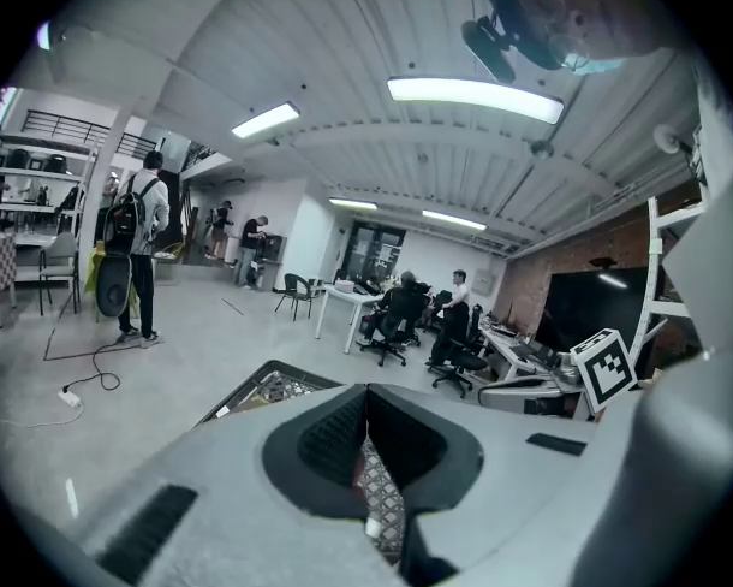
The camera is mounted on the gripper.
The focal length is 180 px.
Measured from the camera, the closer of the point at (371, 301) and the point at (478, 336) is the point at (371, 301).
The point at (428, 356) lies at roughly 2.98 meters from the camera.
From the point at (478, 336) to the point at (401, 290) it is 2.00 meters.
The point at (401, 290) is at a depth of 2.19 meters.
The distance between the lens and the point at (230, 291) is 2.98 meters.
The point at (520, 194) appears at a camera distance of 2.01 meters.
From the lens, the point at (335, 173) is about 3.36 meters away.
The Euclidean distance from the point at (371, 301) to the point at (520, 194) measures 2.74 meters.
